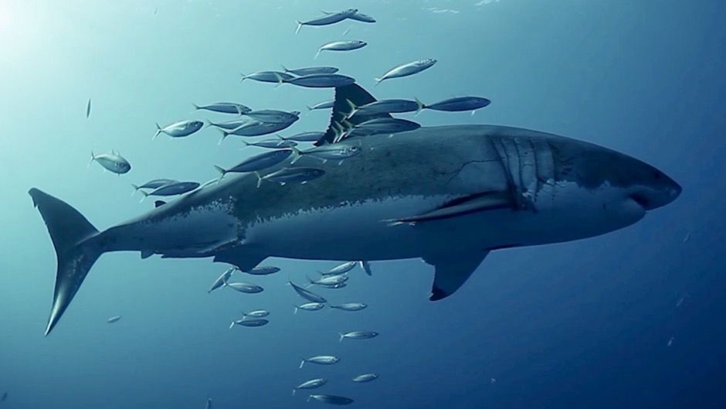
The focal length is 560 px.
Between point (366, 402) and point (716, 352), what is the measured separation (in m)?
25.5

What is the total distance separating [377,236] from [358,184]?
1.16 ft

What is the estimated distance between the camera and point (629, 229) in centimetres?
4016

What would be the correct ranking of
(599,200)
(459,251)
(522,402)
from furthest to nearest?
(522,402) > (459,251) > (599,200)

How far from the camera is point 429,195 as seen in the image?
339 centimetres

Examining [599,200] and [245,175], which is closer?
[599,200]

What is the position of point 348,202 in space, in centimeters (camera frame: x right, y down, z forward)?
(-9, -1, 348)

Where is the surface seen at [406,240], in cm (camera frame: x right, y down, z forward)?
(27, 23, 352)

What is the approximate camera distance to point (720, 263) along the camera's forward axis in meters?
43.0

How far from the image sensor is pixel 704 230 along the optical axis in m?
41.4

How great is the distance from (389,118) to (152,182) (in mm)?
4298

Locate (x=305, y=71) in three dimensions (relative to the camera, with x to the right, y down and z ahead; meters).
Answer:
(-0.60, -1.39, 5.86)

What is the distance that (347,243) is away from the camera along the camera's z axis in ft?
11.7

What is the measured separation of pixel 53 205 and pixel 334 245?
2.58 metres

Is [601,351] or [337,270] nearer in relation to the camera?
[337,270]

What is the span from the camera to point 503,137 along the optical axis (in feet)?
11.6

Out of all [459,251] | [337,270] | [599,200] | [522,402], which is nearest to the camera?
[599,200]

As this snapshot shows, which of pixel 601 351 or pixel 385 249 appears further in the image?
pixel 601 351

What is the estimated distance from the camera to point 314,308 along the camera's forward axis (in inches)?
396

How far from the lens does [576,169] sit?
3258 millimetres

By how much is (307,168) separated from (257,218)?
481 millimetres

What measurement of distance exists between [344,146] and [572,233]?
62.7 inches

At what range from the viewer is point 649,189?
128 inches
